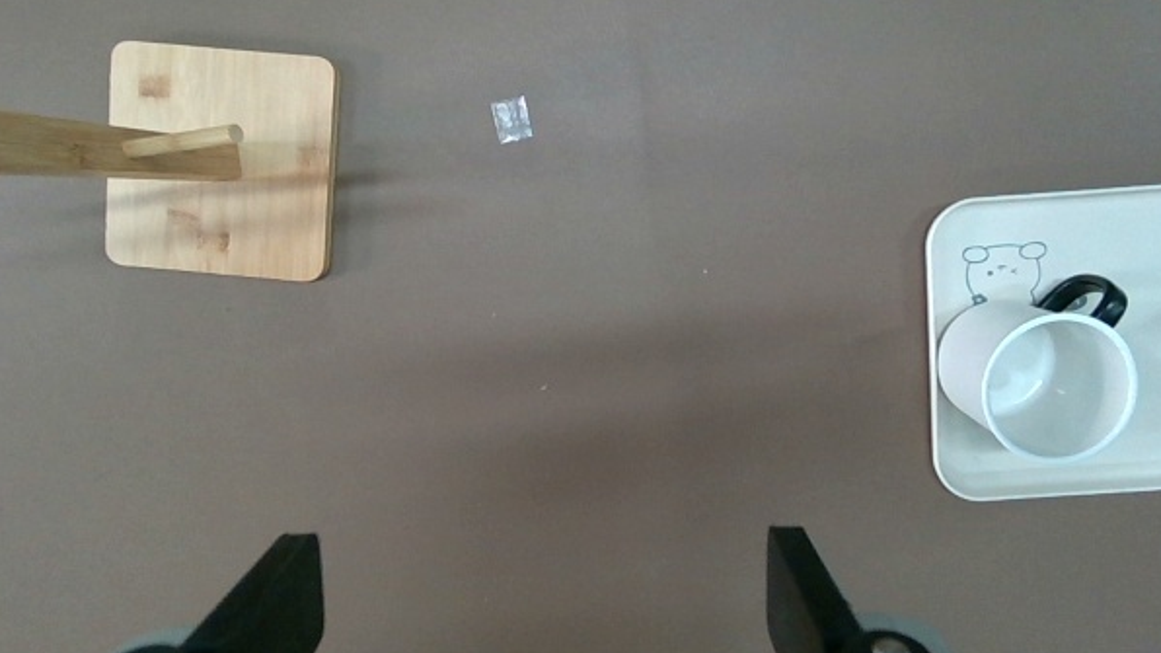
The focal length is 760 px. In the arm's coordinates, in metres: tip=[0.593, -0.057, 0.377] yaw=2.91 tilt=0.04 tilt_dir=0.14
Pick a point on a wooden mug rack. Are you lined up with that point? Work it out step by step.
Wooden mug rack: pixel (223, 166)
Going straight down, the gripper lands at: (602, 293)
Error right in the picture ≈ -0.255 m
Error up in the picture ≈ 0.095 m
Picture right, in the arm's axes = (cos(yaw), sin(yaw)) = (cos(2.91), sin(2.91)) = (-0.973, 0.230)
Picture up, in the arm's axes = (-sin(yaw), cos(yaw)) = (-0.230, -0.973)
Move = error right · picture right + error up · picture up = -0.255 · (-0.973, 0.230) + 0.095 · (-0.230, -0.973) = (0.226, -0.151) m
Target = tip + move = (0.593, -0.057) + (0.226, -0.151) = (0.819, -0.208) m
Distance to move = √(0.226² + (-0.151)²) = 0.272 m
Lined up (within 0.02 m)? 0.272 ≥ 0.02, so no
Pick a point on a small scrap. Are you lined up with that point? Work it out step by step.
Small scrap: pixel (509, 117)
Going straight down, the gripper lands at: (602, 293)
Error right in the picture ≈ -0.064 m
Error up in the picture ≈ 0.127 m
Picture right, in the arm's axes = (cos(yaw), sin(yaw)) = (cos(2.91), sin(2.91)) = (-0.973, 0.230)
Picture up, in the arm's axes = (-sin(yaw), cos(yaw)) = (-0.230, -0.973)
Move = error right · picture right + error up · picture up = -0.064 · (-0.973, 0.230) + 0.127 · (-0.230, -0.973) = (0.033, -0.138) m
Target = tip + move = (0.593, -0.057) + (0.033, -0.138) = (0.626, -0.195) m
Distance to move = √(0.033² + (-0.138)²) = 0.142 m
Lined up (within 0.02 m)? 0.142 ≥ 0.02, so no
